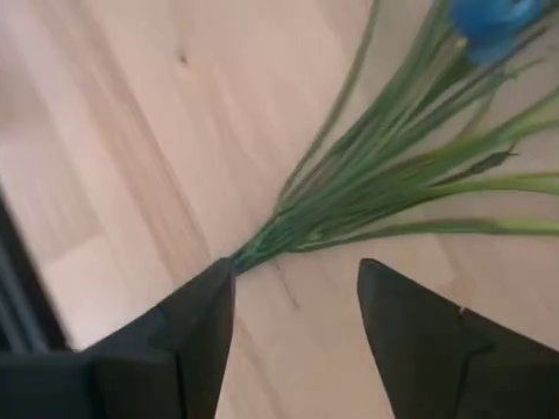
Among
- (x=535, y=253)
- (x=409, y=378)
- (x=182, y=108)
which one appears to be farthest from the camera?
(x=182, y=108)

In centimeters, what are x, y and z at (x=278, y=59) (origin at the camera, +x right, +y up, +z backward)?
(0.0, 6.6, -16.6)

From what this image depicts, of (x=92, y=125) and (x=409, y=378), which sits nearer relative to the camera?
(x=409, y=378)

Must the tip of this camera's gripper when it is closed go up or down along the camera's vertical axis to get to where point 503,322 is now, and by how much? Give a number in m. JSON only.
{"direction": "down", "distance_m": 0.028}

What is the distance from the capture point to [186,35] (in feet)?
0.567

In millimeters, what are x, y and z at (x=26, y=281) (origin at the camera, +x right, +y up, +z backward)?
(-134, -38, -194)

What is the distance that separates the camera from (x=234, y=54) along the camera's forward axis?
16.9 centimetres

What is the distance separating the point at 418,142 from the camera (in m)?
0.154

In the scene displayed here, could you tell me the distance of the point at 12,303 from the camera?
195mm

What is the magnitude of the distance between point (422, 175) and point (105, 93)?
0.152 meters

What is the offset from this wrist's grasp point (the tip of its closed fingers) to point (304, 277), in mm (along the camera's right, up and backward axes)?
(4, -12, -60)

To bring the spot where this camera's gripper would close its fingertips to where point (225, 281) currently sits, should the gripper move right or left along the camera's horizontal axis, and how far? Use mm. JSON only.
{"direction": "left", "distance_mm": 19}

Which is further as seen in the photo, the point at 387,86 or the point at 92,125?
the point at 92,125

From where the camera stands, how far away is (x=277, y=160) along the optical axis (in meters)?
0.169

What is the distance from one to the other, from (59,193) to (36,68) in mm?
66

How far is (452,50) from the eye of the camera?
151 mm

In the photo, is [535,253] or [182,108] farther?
[182,108]

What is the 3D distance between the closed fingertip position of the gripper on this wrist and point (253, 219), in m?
0.067

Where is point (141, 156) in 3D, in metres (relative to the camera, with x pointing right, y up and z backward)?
(-0.067, 0.026, -0.181)

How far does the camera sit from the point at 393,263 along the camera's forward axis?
162 mm

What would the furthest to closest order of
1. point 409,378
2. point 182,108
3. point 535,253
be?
point 182,108
point 535,253
point 409,378

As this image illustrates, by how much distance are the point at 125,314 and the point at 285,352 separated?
3.27 inches

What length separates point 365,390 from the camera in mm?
167

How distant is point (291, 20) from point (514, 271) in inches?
5.48

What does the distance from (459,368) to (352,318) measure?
0.106 m

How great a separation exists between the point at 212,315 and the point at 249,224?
0.102 meters

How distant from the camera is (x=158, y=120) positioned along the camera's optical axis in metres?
0.178
